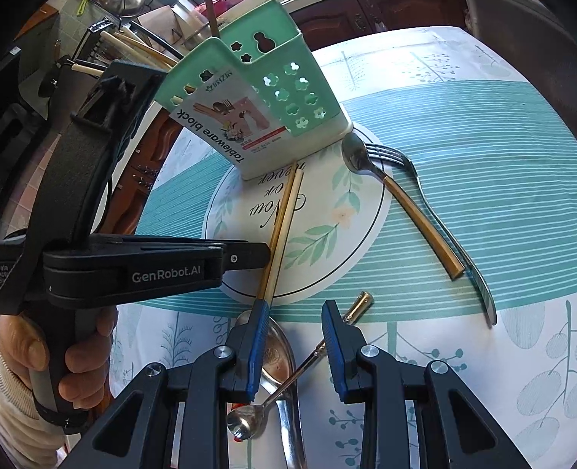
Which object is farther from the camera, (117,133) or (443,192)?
(443,192)

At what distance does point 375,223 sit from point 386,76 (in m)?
0.22

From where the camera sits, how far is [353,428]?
10.7cm

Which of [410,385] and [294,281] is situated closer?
[410,385]

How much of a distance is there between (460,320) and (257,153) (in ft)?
0.73

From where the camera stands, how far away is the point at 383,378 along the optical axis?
0.200 feet

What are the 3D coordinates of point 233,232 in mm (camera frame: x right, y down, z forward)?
(-57, -2, 238)

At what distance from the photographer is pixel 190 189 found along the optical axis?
344 millimetres

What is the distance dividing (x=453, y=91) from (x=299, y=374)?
0.31 metres

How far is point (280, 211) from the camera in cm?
21.0

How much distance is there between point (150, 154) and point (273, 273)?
71.2 centimetres

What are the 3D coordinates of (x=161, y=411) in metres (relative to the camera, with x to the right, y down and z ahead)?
(-0.042, 0.057, 0.052)

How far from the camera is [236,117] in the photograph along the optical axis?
0.614ft

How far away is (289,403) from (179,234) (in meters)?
0.26

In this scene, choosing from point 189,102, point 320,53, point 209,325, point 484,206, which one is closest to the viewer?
point 484,206

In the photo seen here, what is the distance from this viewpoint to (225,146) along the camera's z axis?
0.22 meters

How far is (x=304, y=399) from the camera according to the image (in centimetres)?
13.2

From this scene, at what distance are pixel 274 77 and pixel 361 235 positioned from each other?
14.2cm

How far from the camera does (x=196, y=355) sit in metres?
0.20

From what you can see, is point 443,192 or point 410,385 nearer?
point 410,385

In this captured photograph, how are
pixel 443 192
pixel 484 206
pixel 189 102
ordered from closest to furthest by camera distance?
1. pixel 484 206
2. pixel 443 192
3. pixel 189 102

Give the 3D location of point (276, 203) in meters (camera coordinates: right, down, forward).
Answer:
(-0.011, -0.030, 0.224)

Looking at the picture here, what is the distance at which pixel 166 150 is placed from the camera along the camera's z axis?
2.343ft
